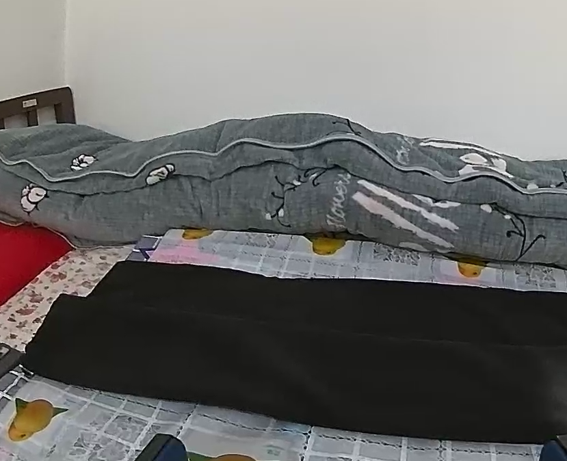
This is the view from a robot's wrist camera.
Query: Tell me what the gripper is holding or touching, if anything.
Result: Nothing that can be seen.
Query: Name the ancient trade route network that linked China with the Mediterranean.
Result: The Silk Road
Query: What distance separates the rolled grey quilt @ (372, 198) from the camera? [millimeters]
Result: About 671 mm
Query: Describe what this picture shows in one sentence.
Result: A folded black cloth lies on a checked, fruit-patterned sheet on a bed, with a bunched-up grey quilt behind it against a white wall.
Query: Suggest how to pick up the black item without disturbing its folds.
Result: Support it from underneath and lift it level.
